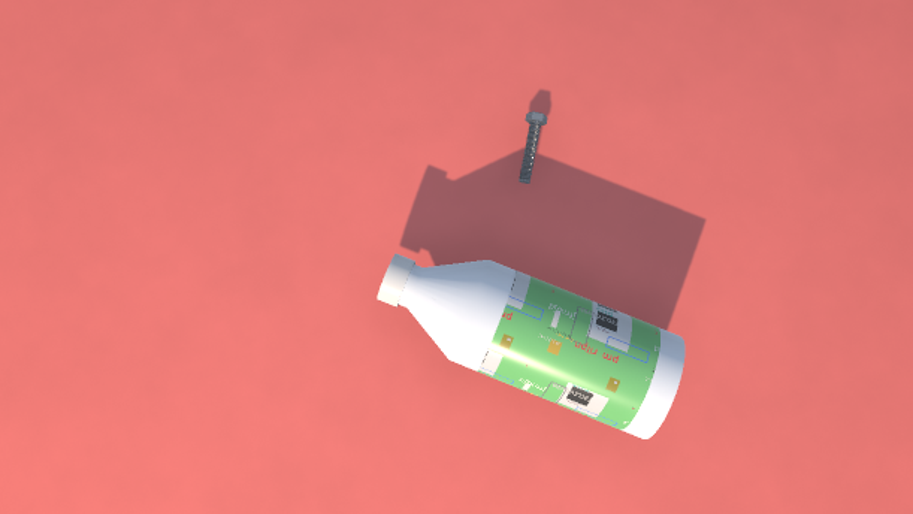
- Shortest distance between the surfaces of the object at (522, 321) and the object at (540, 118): 62 mm
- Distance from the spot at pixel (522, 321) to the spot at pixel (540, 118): 145 mm
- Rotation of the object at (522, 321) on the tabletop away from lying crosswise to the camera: 22°
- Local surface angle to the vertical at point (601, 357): 88°
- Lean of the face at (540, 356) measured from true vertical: 70°
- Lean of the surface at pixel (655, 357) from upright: 67°
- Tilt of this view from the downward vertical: 6°
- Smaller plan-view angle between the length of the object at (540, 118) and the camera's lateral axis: 78°
